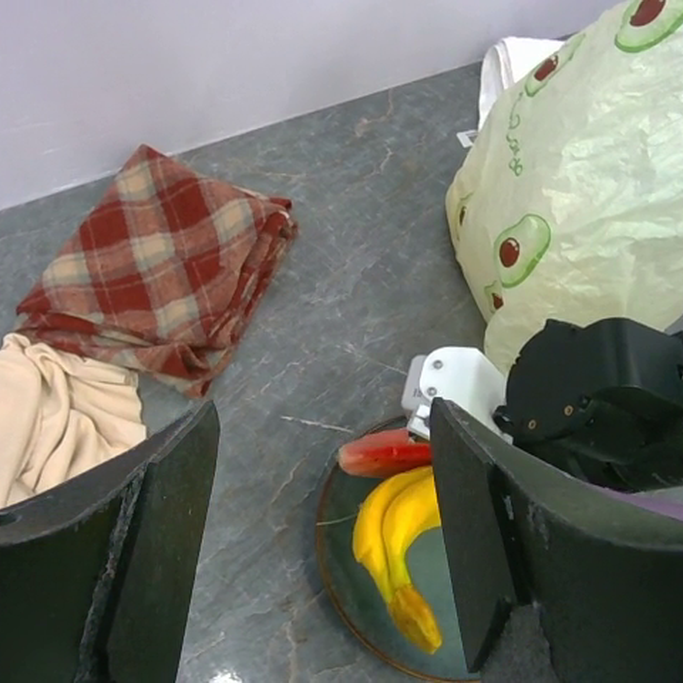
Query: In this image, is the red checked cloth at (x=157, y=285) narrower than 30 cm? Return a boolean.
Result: true
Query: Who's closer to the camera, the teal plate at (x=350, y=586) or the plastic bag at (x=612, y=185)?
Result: plastic bag
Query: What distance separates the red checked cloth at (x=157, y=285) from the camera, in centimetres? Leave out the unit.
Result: 56.5
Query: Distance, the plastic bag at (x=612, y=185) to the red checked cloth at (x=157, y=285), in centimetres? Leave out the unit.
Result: 41.5
